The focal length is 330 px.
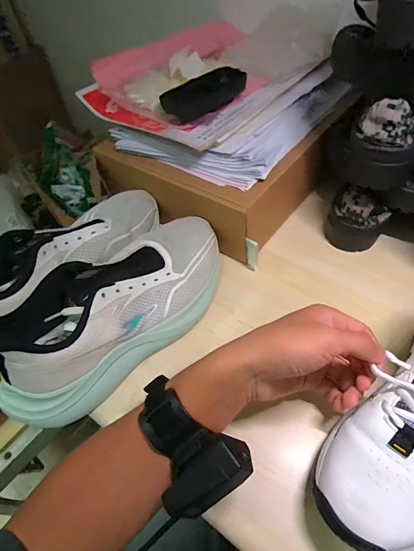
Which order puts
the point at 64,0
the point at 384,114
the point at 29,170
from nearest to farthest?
the point at 384,114 → the point at 64,0 → the point at 29,170

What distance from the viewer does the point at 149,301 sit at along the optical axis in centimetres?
34.7

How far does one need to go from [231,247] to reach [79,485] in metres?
0.29

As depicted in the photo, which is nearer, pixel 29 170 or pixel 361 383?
pixel 361 383

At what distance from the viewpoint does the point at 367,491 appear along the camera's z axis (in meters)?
0.21

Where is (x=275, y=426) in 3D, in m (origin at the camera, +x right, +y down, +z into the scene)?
(0.066, 0.144, 0.299)

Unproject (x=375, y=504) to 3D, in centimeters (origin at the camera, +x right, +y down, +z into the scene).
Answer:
(11.8, 16.0, 21.0)

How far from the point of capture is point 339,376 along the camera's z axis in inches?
11.30

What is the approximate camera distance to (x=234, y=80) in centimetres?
46.3

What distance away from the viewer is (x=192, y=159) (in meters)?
0.44

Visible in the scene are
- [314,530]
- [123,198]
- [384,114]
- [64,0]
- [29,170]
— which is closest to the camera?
[314,530]

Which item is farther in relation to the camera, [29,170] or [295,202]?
[29,170]

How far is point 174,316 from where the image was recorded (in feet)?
1.18

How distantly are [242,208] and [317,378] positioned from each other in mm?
201

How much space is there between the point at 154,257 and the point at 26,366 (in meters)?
0.17

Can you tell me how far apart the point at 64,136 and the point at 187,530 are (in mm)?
738

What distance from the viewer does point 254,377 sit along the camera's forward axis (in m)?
0.25

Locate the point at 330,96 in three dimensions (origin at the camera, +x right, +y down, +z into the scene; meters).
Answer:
(0.176, -0.250, 0.496)

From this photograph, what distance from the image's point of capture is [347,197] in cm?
39.4

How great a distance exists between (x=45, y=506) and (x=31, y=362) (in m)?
0.11

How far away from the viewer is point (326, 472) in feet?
0.77

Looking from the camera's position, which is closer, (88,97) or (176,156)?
(176,156)

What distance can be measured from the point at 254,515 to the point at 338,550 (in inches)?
2.73
